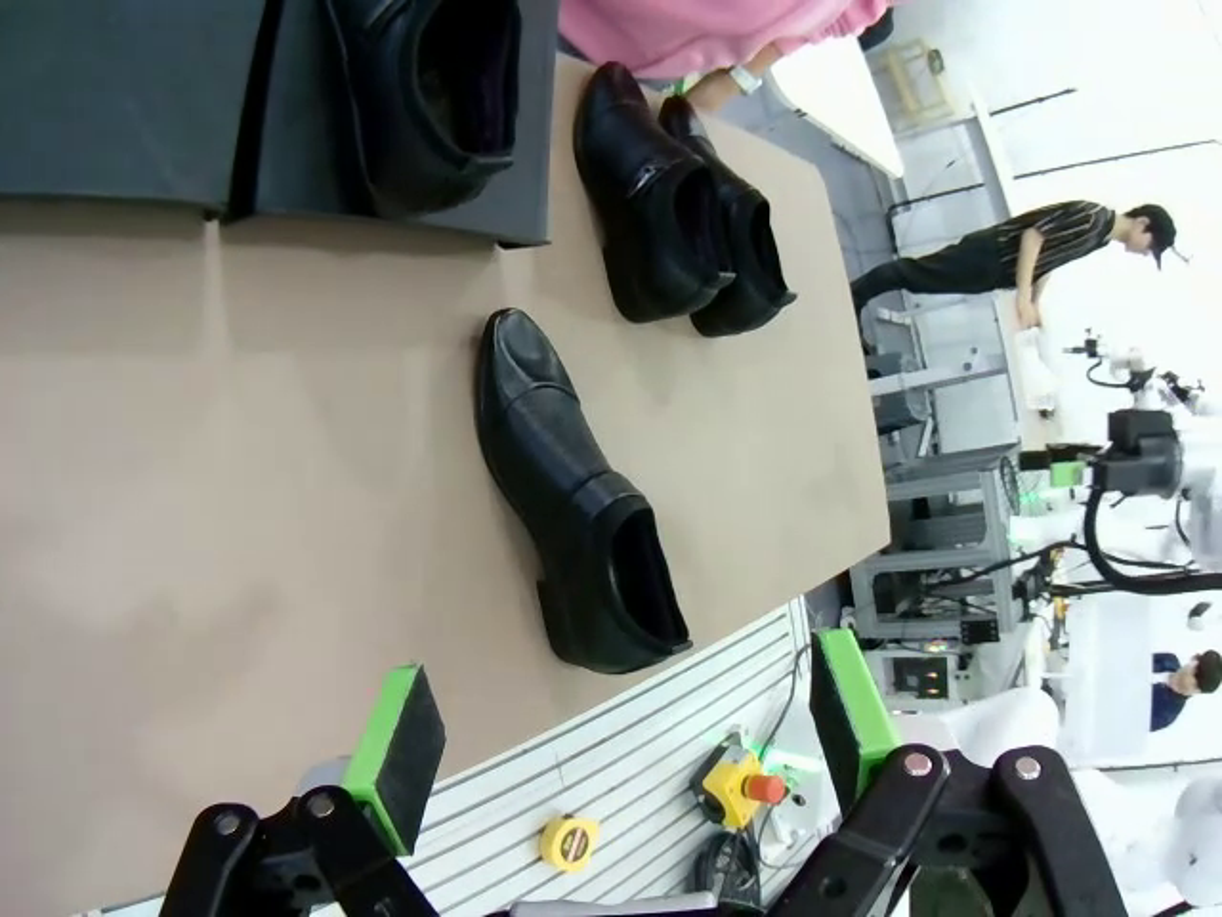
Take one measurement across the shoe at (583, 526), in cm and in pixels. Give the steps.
Real size ≈ 26.9 cm
Edges: (506, 309), (634, 669)
Size in pixels = √((634 − 506)² + (669 − 309)²) = 382 px
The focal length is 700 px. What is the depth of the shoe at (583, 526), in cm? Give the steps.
Distance from the camera = focal length × real size / size in pixels = 700 × 26.9 / 382 = 49.3 cm
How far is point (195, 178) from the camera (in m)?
0.292
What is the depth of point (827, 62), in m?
1.189
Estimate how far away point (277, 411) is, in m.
0.383
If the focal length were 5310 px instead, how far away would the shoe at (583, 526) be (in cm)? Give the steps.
Distance from the camera = focal length × real size / size in pixels = 5310 × 26.9 / 382 = 373.9 cm
